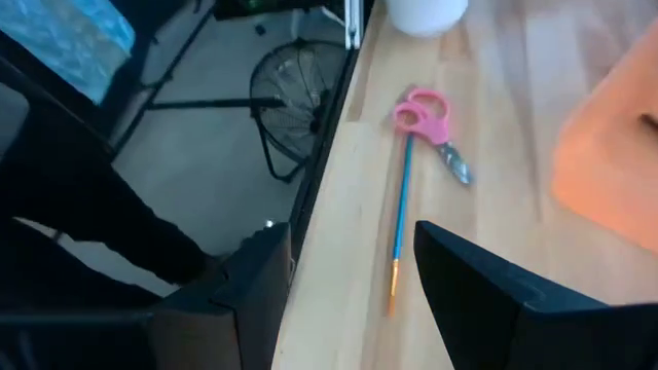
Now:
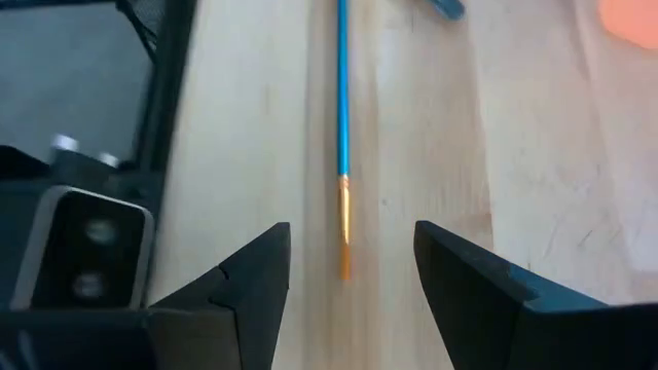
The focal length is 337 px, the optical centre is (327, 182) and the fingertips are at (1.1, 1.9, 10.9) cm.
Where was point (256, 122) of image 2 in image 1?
[352, 225]
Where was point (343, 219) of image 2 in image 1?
[392, 282]
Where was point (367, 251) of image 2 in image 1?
[403, 299]
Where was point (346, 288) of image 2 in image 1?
[389, 322]
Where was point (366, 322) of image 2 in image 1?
[398, 341]
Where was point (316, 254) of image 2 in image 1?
[374, 302]
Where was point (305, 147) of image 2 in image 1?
[377, 241]
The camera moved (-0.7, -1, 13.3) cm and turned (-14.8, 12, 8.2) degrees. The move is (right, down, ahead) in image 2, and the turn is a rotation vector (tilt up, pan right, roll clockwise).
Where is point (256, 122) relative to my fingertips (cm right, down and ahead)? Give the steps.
In image 1: (352, 225)
Lens distortion: small
With the camera's turn undone = (352, 225) rotated by (14.8, -12, -8.2) degrees = (281, 139)
Parallax in x = 281 - 256 = 25 px
Pixels from centre = 281 - 327 = -46 px
Depth = (focal length * move right - pixels from centre * move ahead) / parallax = (337 * (-0.7) - (-46) * 13.3) / 25 = (-235.9 - (-611.8)) / 25 = 375.9 / 25 = 15.0 cm
Right of the camera = (x - centre x) * depth / focal length = (256 - 327) * 15.0 / 337 = -3.2 cm
Down from the camera = (y - centre y) * depth / focal length = (122 - 182) * 15.0 / 337 = -2.7 cm
Offset = (right, down, depth) - fingertips = (-3.2, -2.7, 15.0) - (1.1, 1.9, 10.9) = (-4.3, -4.6, 4.1) cm
Between the fingers? no
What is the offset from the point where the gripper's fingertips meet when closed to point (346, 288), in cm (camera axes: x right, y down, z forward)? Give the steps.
In image 1: (389, 322)
Lens distortion: small
With the camera's turn undone = (389, 322) rotated by (14.8, -12, -8.2) degrees = (328, 222)
Parallax in y = 222 - 288 = -66 px
Pixels from centre = 222 - 182 = 40 px
Depth = (focal length * move down - pixels from centre * move ahead) / parallax = (337 * (-1) - 40 * 13.3) / (-66) = (-337 - 532) / (-66) = -869 / (-66) = 13.2 cm
Right of the camera = (x - centre x) * depth / focal length = (346 - 327) * 13.2 / 337 = 0.7 cm
Down from the camera = (y - centre y) * depth / focal length = (288 - 182) * 13.2 / 337 = 4.2 cm
Offset = (right, down, depth) - fingertips = (0.7, 4.2, 13.2) - (1.1, 1.9, 10.9) = (-0.4, 2.3, 2.3) cm
Between the fingers? no
